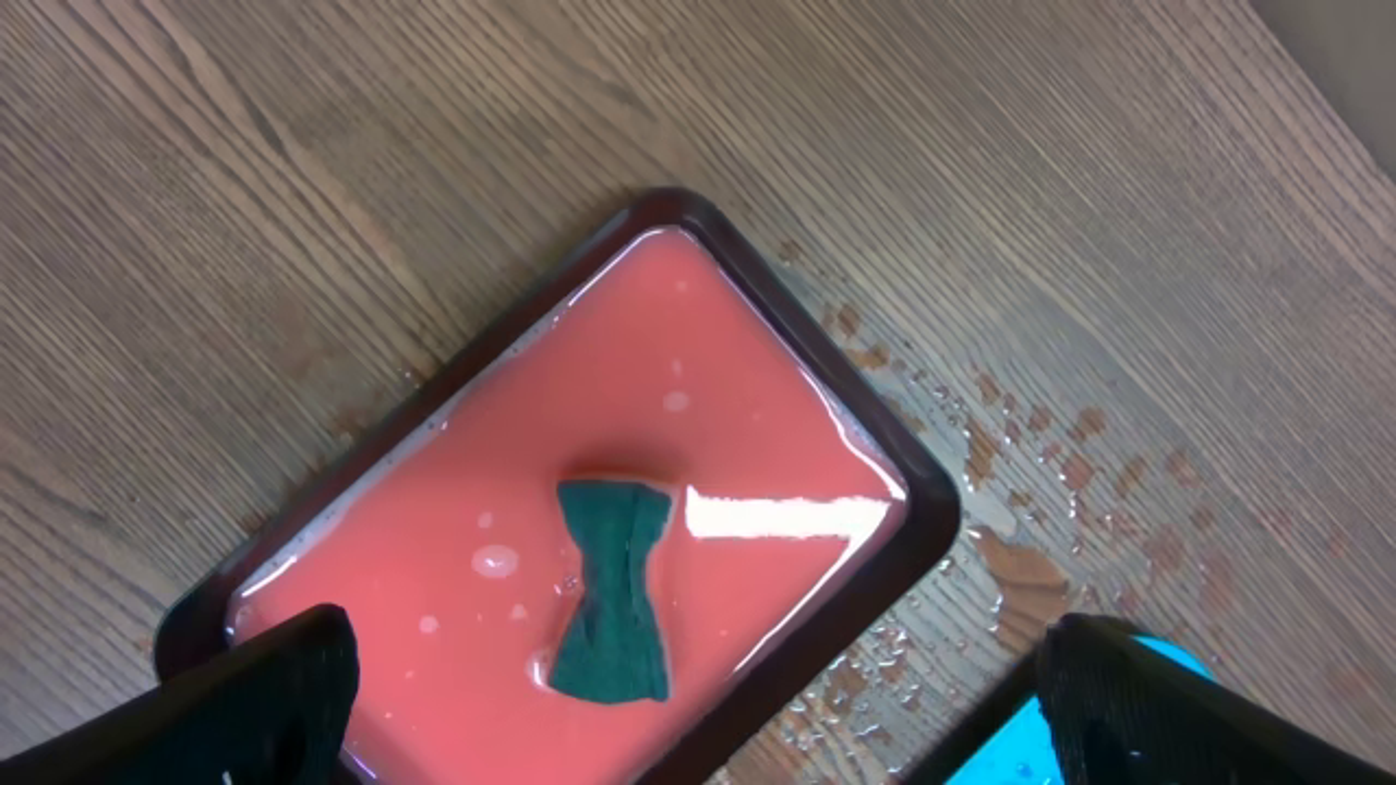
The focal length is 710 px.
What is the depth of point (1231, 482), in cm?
33.9
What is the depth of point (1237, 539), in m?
0.340
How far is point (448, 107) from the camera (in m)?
0.302
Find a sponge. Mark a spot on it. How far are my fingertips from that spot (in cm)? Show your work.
Where the fingertips would meet: at (692, 644), depth ≈ 9.5 cm
Sponge: at (607, 666), depth ≈ 28.0 cm
Forward = object depth - fingertip depth = 28.0 - 9.5 = 18.5 cm
Right of the fingertips ≈ -3.6 cm
Down from the fingertips ≈ 7.4 cm
Distance = √(forward² + right² + down²) = √(18.5² + (-3.6)² + 7.4²) = 20.2 cm
